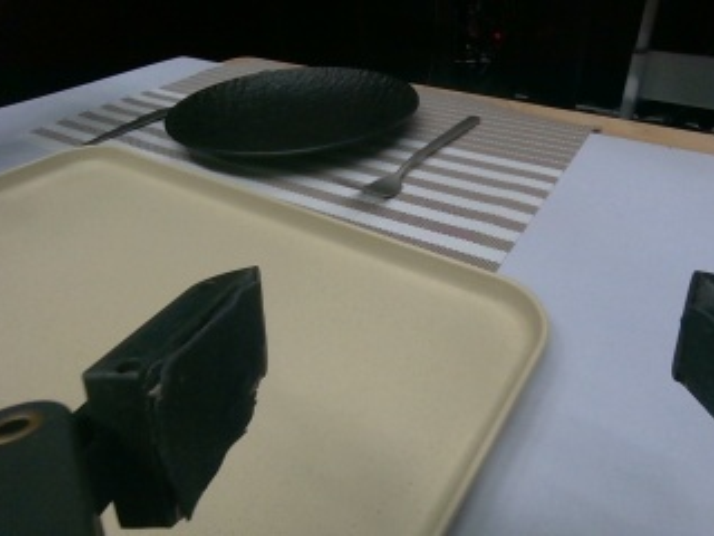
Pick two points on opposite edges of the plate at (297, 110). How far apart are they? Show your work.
Physical size ≈ 20.5 cm
Opposite edges: (165, 122), (419, 99)
Size in pixels = √((419 − 165)² + (122 − 99)²) = 255 px
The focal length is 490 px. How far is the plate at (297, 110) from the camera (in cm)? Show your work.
Depth = focal length × physical size / size in pixels = 490 × 20.5 / 255 = 39.4 cm
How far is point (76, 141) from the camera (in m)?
0.412
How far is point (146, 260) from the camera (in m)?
0.269
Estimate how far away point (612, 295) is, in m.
0.243
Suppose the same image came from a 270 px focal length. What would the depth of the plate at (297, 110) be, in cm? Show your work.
Depth = focal length × physical size / size in pixels = 270 × 20.5 / 255 = 21.7 cm
